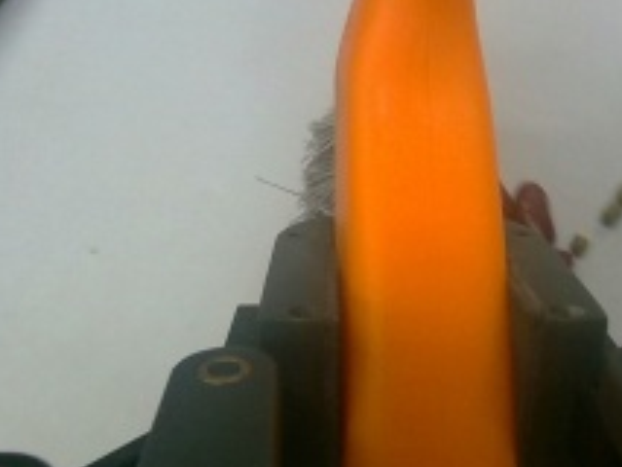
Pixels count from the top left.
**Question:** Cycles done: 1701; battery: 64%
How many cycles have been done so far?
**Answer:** 1701 cycles

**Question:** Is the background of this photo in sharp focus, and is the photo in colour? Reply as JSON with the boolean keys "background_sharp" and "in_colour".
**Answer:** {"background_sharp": false, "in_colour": true}

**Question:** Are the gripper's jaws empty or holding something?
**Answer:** Holding something

**Question:** Say whether the handle at [419, 290] is located less than 20 cm from the camera that shot this.
**Answer:** yes

**Question:** Say how far the surface at [477, 234] is from the surface at [77, 258].
**Answer:** 15.6 cm

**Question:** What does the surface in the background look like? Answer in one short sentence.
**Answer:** It is a plain, pale whitish-grey surface.

